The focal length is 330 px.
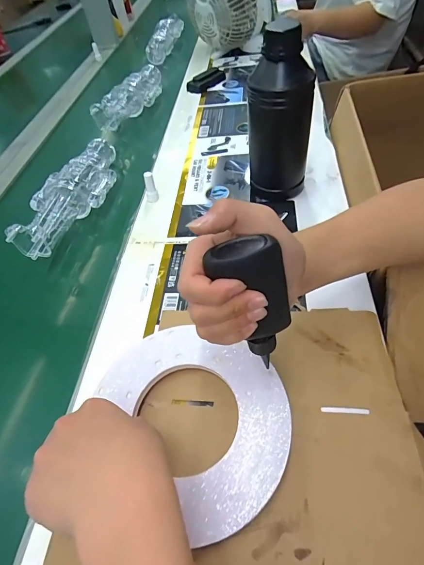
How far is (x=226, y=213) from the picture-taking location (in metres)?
0.22

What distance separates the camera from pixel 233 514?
0.865ft

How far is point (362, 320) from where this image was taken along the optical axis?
0.37 meters

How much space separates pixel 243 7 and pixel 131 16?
673mm

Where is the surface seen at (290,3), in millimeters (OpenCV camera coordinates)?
(272, -968, 1136)

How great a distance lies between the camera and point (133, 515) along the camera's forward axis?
18.7cm

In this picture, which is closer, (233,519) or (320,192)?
(233,519)

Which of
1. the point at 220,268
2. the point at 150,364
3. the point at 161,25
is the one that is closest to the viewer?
the point at 220,268

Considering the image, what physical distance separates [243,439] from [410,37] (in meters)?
2.58

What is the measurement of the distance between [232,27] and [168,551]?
1.03m

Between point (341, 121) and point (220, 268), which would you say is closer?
point (220, 268)

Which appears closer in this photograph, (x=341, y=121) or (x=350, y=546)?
(x=350, y=546)

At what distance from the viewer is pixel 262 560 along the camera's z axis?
0.855 ft

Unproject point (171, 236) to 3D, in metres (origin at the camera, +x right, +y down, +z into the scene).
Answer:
(-0.062, -0.070, 0.498)

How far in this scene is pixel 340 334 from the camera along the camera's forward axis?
36.6cm

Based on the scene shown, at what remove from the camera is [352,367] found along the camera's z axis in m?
0.34

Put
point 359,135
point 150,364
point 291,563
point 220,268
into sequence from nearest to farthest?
1. point 220,268
2. point 291,563
3. point 150,364
4. point 359,135

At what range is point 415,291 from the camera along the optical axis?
362 mm

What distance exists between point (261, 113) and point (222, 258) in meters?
0.29

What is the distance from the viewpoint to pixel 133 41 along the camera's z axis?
3.833 ft

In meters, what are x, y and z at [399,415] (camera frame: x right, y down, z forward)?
(0.179, 0.127, 0.312)

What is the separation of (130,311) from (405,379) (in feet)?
1.12

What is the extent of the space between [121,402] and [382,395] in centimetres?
25.9
